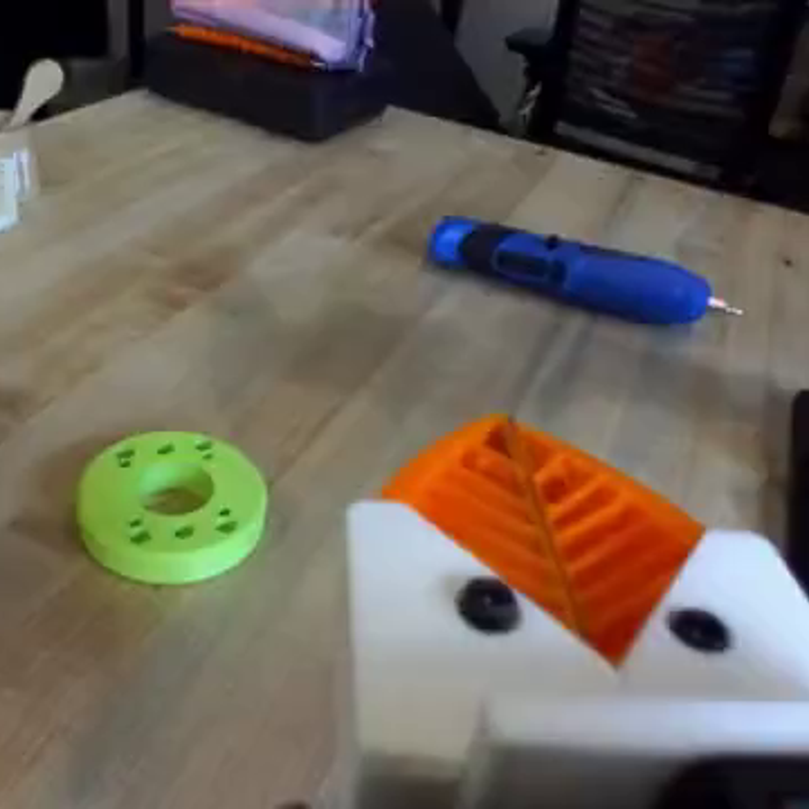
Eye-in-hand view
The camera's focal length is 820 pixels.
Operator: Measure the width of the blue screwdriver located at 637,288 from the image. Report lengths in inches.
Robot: 1.7 in
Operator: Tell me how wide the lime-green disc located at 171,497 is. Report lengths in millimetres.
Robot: 85 mm
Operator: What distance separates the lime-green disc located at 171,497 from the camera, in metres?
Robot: 0.397 m
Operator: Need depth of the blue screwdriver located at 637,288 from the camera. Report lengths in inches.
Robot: 23.2 in
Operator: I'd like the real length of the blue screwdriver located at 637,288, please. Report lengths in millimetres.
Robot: 250 mm
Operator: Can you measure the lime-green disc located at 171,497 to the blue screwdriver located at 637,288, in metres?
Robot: 0.382 m
